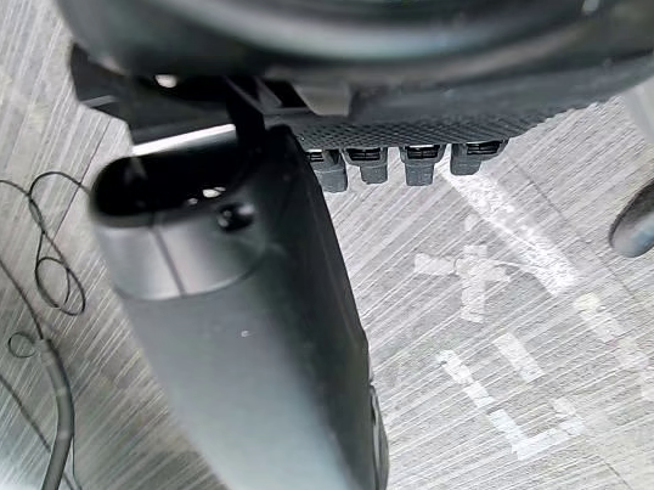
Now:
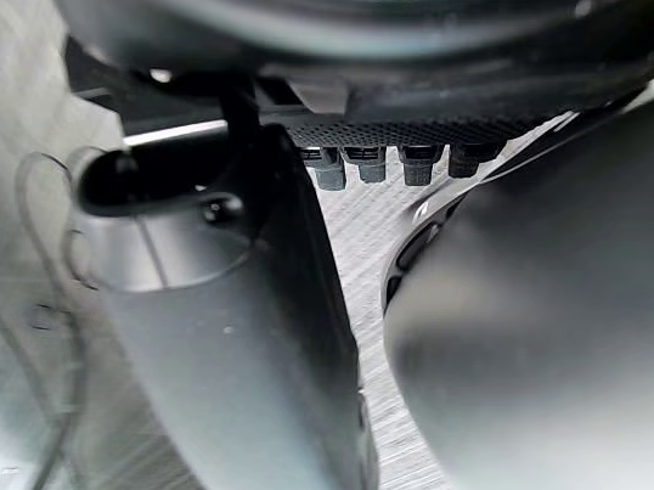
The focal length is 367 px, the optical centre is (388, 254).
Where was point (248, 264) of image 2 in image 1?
on the gripper
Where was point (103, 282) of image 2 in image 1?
on the gripper
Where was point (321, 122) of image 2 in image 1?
on the gripper
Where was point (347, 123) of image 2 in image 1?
on the gripper
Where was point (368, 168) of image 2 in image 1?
on the gripper
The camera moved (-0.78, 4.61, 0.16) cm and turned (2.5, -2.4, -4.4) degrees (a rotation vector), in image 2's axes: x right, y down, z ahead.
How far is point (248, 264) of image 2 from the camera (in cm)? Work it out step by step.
Same point in image 1: it moves with the camera, so can't triangulate
Estimated depth ≈ 4.2 cm
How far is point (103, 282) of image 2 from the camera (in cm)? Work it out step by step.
Same point in image 1: it moves with the camera, so can't triangulate
Estimated depth ≈ 4.1 cm
